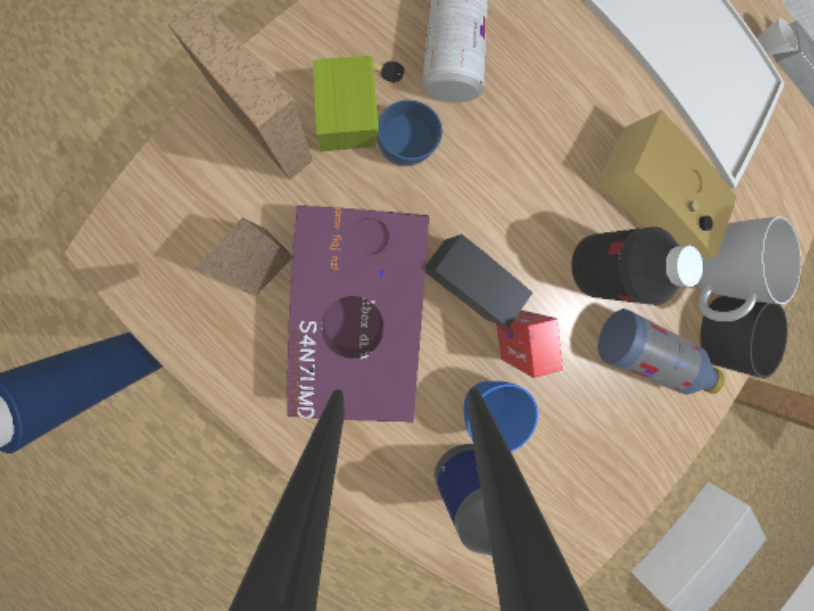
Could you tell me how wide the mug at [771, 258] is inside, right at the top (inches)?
3.3

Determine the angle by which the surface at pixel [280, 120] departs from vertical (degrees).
1

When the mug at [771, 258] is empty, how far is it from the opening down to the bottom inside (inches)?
4.2

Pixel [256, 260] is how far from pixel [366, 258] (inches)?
3.4

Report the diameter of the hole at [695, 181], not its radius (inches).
0.9

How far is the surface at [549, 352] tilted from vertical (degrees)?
90

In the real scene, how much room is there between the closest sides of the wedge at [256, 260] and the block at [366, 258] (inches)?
0.2

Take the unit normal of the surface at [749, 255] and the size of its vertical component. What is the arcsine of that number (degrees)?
1

